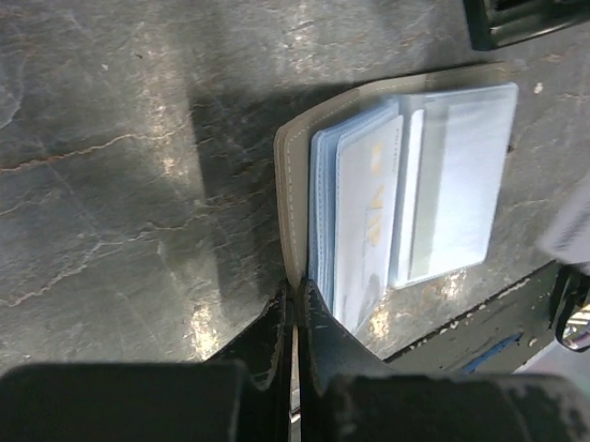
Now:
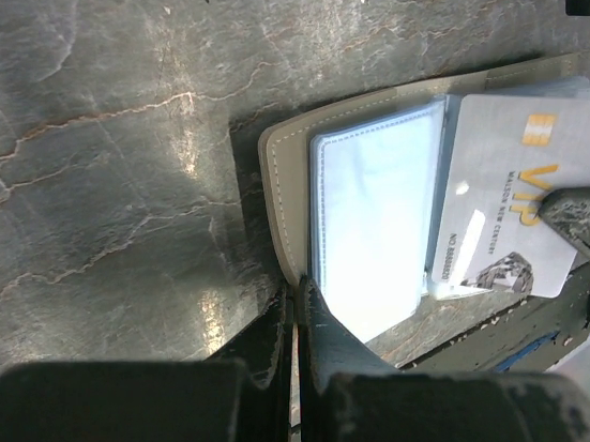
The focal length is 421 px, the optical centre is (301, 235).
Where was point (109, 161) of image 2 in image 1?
[60, 196]
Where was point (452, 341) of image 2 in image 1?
[412, 346]
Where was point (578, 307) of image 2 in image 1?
[540, 309]
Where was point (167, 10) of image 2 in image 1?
[105, 67]
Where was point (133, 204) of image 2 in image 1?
[84, 233]
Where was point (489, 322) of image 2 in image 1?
[449, 327]
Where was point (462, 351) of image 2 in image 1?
[423, 355]
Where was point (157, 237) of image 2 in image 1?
[109, 260]
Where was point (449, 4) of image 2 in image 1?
[369, 43]
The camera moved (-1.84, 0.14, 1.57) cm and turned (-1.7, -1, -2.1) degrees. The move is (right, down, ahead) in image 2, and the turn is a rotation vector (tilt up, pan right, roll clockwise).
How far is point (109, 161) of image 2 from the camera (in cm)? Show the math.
Match in image 1: (60, 196)
Lens distortion: small
Corrected for the turn = (60, 196) rotated by (1.7, 1, 2.1) degrees = (71, 175)
Parallax in x = 71 - 109 = -38 px
Pixels from centre = 71 - 301 = -230 px
Depth = (focal length × move right - pixels from centre × move ahead) / parallax = (421 × (-1.84) - (-230) × 1.57) / (-38) = (-774.64 - (-361.1)) / (-38) = -413.54 / (-38) = 10.9 cm
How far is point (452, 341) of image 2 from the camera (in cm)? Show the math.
Match in image 1: (412, 346)
Lens distortion: small
Corrected for the turn = (412, 346) rotated by (1.7, 1, 2.1) degrees = (415, 337)
Parallax in x = 415 - 452 = -37 px
Pixels from centre = 415 - 301 = 114 px
Depth = (focal length × move right - pixels from centre × move ahead) / parallax = (421 × (-1.84) - 114 × 1.57) / (-37) = (-774.64 - 178.98) / (-37) = -953.62 / (-37) = 25.8 cm
